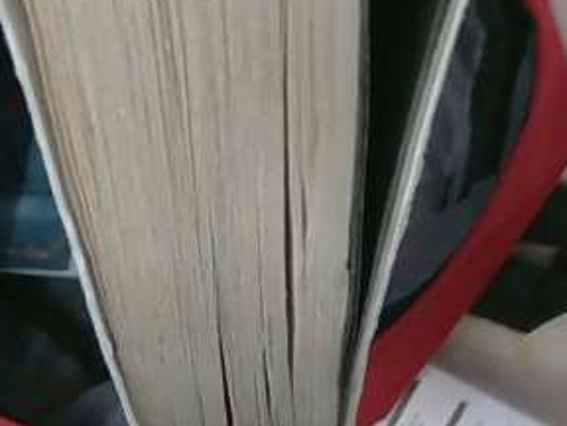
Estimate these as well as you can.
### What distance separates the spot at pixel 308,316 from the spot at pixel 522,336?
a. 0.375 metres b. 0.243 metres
b

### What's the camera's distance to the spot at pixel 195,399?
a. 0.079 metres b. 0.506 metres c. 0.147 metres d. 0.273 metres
a

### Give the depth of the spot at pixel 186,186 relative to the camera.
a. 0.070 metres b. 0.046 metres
a

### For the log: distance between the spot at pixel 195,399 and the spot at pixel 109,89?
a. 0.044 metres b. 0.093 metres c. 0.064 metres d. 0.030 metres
d

